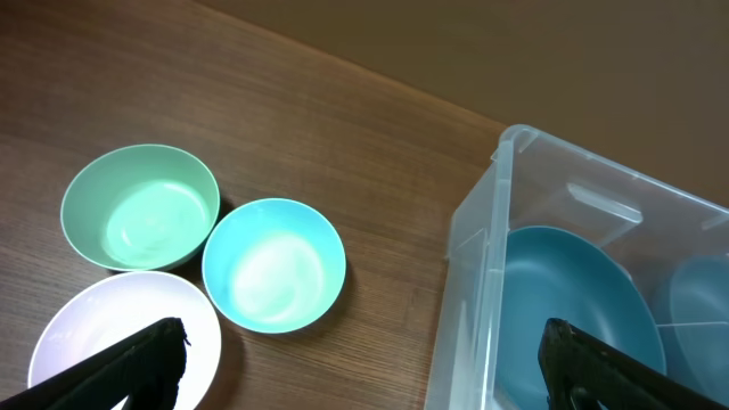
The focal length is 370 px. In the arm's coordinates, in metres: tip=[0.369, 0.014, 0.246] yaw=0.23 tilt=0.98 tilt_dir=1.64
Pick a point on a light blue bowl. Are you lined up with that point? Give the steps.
Light blue bowl: at (275, 261)
Going straight down, the gripper lands at: (290, 386)
Gap right in the image ≈ -0.028 m
Gap up in the image ≈ 0.109 m
Image right, in the arm's axes = (cos(yaw), sin(yaw)) = (cos(0.23), sin(0.23)) = (0.974, 0.228)
Image up, in the arm's axes = (-sin(yaw), cos(yaw)) = (-0.228, 0.974)
Move = gap right · image right + gap up · image up = -0.028 · (0.974, 0.228) + 0.109 · (-0.228, 0.974) = (-0.052, 0.100) m
Target = tip + move = (0.369, 0.014) + (-0.052, 0.100) = (0.317, 0.114) m
Distance to move = √((-0.052)² + 0.100²) = 0.113 m
Lined up (within 0.02 m)? 0.113 ≥ 0.02, so no
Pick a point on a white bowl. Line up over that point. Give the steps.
White bowl: at (134, 297)
Going straight down, the gripper lands at: (290, 386)
Gap right in the image ≈ -0.134 m
Gap up in the image ≈ 0.059 m
Image right, in the arm's axes = (cos(yaw), sin(yaw)) = (cos(0.23), sin(0.23)) = (0.974, 0.228)
Image up, in the arm's axes = (-sin(yaw), cos(yaw)) = (-0.228, 0.974)
Move = gap right · image right + gap up · image up = -0.134 · (0.974, 0.228) + 0.059 · (-0.228, 0.974) = (-0.144, 0.027) m
Target = tip + move = (0.369, 0.014) + (-0.144, 0.027) = (0.225, 0.041) m
Distance to move = √((-0.144)² + 0.027²) = 0.147 m
Lined up already (within 0.02 m)? 0.147 ≥ 0.02, so no
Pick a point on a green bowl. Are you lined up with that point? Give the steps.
Green bowl: at (140, 205)
Going straight down, the gripper lands at: (290, 386)
Gap right in the image ≈ -0.160 m
Gap up in the image ≈ 0.153 m
Image right, in the arm's axes = (cos(yaw), sin(yaw)) = (cos(0.23), sin(0.23)) = (0.974, 0.228)
Image up, in the arm's axes = (-sin(yaw), cos(yaw)) = (-0.228, 0.974)
Move = gap right · image right + gap up · image up = -0.160 · (0.974, 0.228) + 0.153 · (-0.228, 0.974) = (-0.191, 0.113) m
Target = tip + move = (0.369, 0.014) + (-0.191, 0.113) = (0.178, 0.127) m
Distance to move = √((-0.191)² + 0.113²) = 0.222 m
Lined up (within 0.02 m)? 0.222 ≥ 0.02, so no
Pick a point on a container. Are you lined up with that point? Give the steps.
Container: at (550, 186)
Going straight down, the gripper lands at: (290, 386)
Gap right in the image ≈ 0.238 m
Gap up in the image ≈ 0.187 m
Image right, in the arm's axes = (cos(yaw), sin(yaw)) = (cos(0.23), sin(0.23)) = (0.974, 0.228)
Image up, in the arm's axes = (-sin(yaw), cos(yaw)) = (-0.228, 0.974)
Move = gap right · image right + gap up · image up = 0.238 · (0.974, 0.228) + 0.187 · (-0.228, 0.974) = (0.189, 0.236) m
Target = tip + move = (0.369, 0.014) + (0.189, 0.236) = (0.558, 0.250) m
Distance to move = √(0.189² + 0.236²) = 0.302 m
Lined up (within 0.02 m)? 0.302 ≥ 0.02, so no
